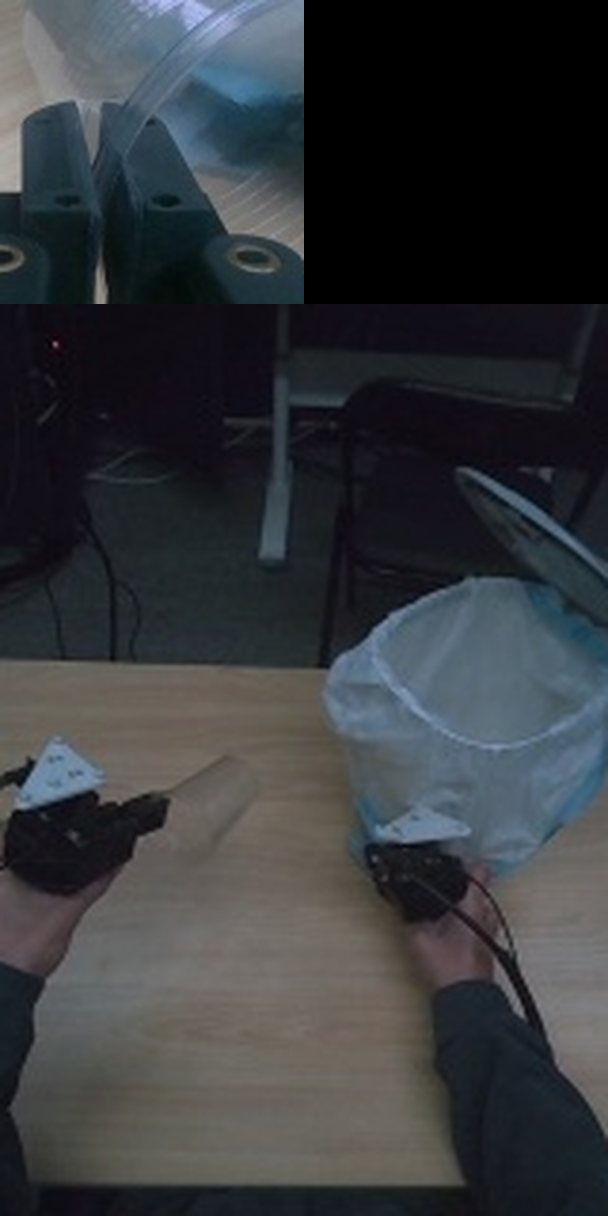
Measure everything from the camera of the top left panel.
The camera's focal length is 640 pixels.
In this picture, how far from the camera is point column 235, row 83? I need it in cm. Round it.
19 centimetres

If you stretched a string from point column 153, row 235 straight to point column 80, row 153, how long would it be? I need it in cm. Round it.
2 centimetres

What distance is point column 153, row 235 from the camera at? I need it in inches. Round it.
3 inches

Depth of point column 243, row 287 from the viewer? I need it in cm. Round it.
7 centimetres

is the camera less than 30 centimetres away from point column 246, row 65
yes

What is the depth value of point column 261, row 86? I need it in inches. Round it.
7 inches

